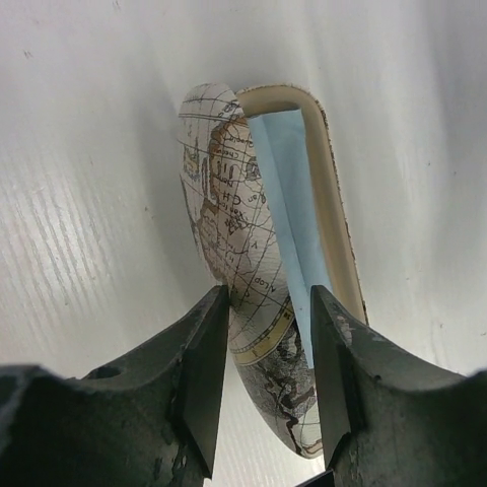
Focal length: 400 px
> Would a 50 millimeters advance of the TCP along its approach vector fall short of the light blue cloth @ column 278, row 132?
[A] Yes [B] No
A
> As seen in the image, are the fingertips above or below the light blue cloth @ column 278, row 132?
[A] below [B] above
A
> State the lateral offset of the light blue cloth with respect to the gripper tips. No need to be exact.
5 millimeters right
